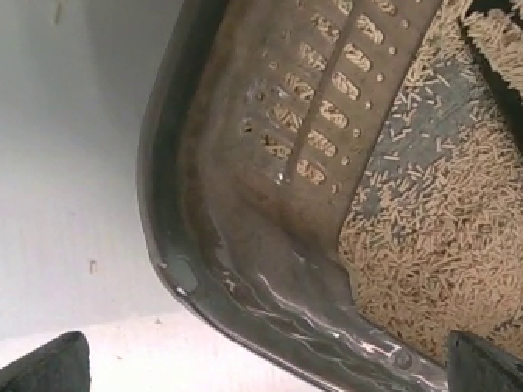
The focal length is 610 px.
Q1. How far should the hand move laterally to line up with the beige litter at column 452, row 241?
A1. right: 9.4 centimeters

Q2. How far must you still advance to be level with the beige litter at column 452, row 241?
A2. 13.1 centimeters

